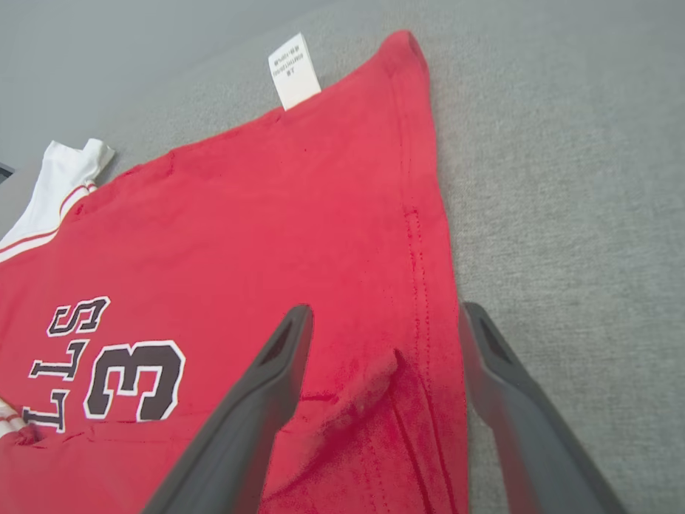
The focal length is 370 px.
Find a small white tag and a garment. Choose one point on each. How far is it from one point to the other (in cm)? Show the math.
Small white tag: pixel (290, 62), depth ~ 20.1 cm
Garment: pixel (153, 269), depth ~ 21.8 cm
Difference in the image plane ~ 14.5 cm
Depth difference = 21.8 - 20.1 = 1.7 cm
Straight-line distance = sqrt(difference in the image plane**2 + depth difference**2) = sqrt(14.5**2 + 1.7**2) = 14.6 cm
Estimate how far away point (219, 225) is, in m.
0.21
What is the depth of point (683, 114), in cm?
12.8
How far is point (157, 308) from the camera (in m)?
0.20
